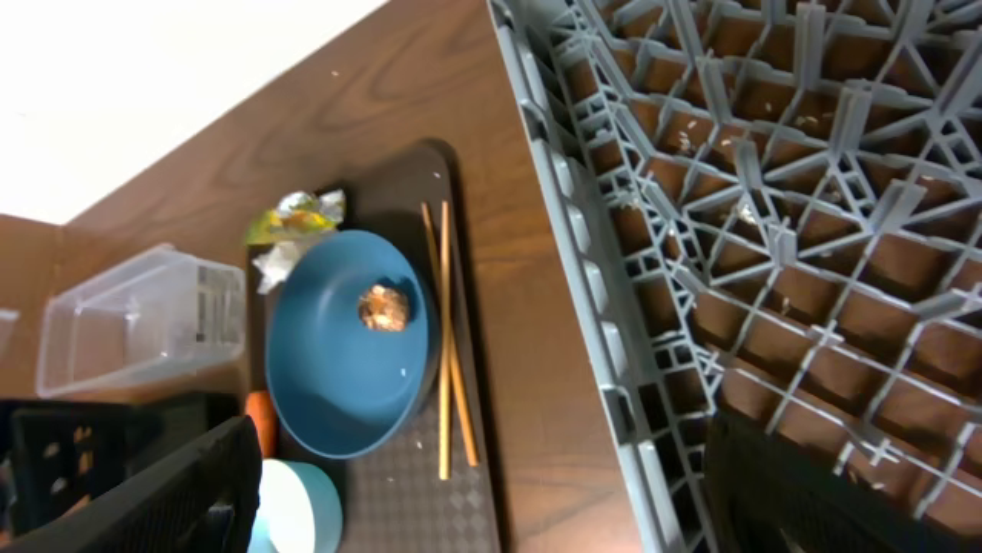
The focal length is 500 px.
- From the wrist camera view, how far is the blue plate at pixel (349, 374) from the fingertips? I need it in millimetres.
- 427 millimetres.
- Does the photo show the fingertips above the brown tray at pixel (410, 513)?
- Yes.
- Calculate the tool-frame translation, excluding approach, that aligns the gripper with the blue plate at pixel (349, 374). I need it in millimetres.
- Left by 139 millimetres; down by 224 millimetres.
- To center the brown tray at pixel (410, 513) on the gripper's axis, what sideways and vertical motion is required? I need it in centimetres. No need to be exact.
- Left by 7 centimetres; down by 30 centimetres.
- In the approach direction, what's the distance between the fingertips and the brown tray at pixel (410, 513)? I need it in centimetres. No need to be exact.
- 24 centimetres.
